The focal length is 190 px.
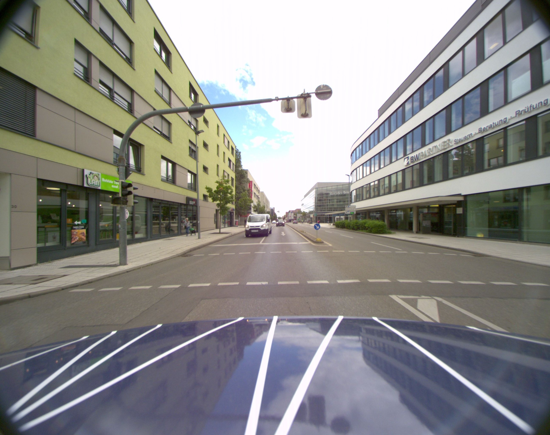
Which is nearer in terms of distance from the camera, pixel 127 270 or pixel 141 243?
pixel 127 270

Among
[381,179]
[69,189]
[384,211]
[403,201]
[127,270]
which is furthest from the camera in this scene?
[384,211]

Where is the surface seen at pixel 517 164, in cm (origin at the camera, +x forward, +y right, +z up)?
(1092, 1364, 309)

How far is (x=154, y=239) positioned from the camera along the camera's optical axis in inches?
542

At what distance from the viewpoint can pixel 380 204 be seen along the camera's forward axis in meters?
26.1

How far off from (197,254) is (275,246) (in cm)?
422

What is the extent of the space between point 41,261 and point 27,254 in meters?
0.71

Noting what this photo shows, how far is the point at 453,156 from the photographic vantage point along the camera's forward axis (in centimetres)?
1568

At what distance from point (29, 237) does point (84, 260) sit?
193 centimetres

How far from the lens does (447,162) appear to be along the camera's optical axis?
1571 cm

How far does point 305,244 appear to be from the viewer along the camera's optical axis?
37.6ft

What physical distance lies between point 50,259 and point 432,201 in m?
22.6

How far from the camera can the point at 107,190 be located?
382 inches

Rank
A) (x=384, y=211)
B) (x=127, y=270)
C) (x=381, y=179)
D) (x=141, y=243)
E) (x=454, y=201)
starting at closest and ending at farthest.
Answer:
(x=127, y=270) → (x=141, y=243) → (x=454, y=201) → (x=381, y=179) → (x=384, y=211)

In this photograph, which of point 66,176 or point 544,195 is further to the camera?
point 544,195

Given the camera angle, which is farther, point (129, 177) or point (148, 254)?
point (148, 254)

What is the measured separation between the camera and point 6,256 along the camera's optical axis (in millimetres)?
6277

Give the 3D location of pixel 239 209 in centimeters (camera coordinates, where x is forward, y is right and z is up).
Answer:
(4804, -911, 242)

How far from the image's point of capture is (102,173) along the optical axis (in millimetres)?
9526

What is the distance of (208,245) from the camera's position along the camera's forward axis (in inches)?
473

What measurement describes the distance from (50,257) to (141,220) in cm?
567

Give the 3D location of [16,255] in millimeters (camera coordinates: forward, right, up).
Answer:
(6448, -8661, -1199)

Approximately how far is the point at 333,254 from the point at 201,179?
18.0m
